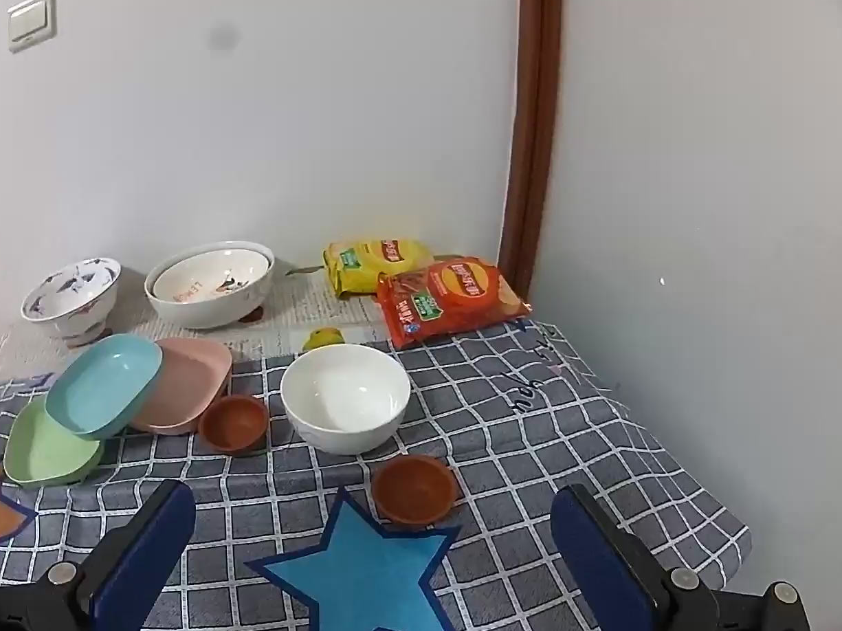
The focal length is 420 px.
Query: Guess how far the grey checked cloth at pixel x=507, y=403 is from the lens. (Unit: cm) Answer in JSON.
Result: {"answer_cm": 43.8}
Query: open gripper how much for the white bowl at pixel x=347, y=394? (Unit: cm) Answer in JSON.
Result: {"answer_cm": 11.9}
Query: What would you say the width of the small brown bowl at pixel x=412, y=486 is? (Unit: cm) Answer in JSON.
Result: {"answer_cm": 7.2}
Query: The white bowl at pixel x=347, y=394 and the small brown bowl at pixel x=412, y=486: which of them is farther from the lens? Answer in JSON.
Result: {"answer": "white bowl"}
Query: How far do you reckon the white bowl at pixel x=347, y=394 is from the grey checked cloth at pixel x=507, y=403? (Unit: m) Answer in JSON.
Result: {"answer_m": 0.171}
